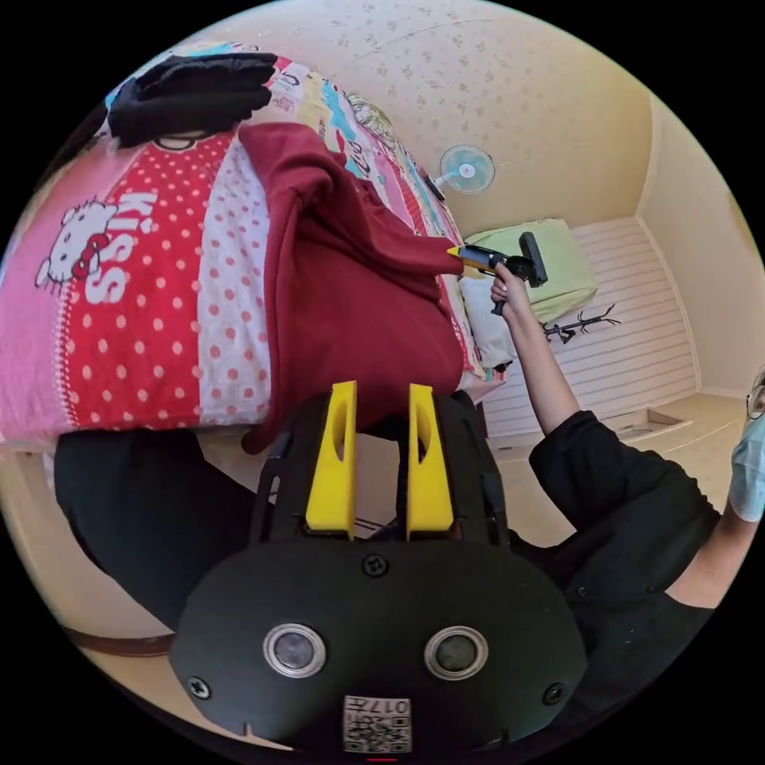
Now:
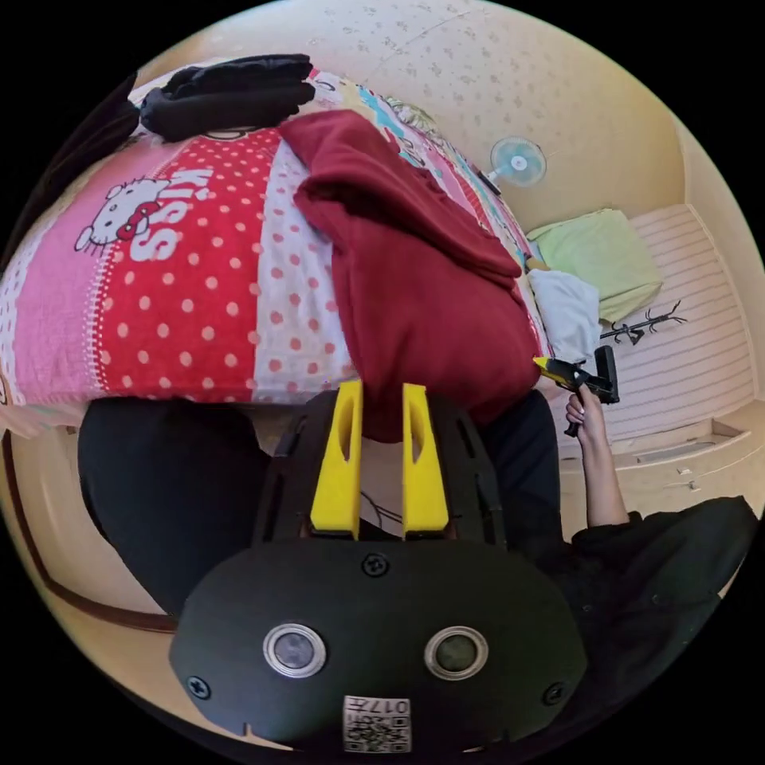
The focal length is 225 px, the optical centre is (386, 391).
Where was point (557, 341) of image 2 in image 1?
[484, 345]
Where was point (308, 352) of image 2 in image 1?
[244, 380]
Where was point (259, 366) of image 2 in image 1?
[203, 395]
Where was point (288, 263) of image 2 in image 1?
[224, 298]
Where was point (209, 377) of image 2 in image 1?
[164, 408]
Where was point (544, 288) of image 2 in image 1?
[474, 295]
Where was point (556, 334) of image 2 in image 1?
[484, 338]
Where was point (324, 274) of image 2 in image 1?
[256, 307]
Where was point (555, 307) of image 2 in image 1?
[484, 312]
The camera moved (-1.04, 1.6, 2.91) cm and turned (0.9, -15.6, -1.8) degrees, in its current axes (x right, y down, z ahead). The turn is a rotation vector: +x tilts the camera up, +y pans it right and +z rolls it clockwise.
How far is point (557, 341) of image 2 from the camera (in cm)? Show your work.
In image 1: (484, 345)
Lens distortion: too large to triangulate
Depth by eye ≈ 54.5 cm
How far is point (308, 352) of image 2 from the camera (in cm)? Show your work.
In image 1: (244, 380)
Lens distortion: too large to triangulate
Depth by eye ≈ 13.1 cm
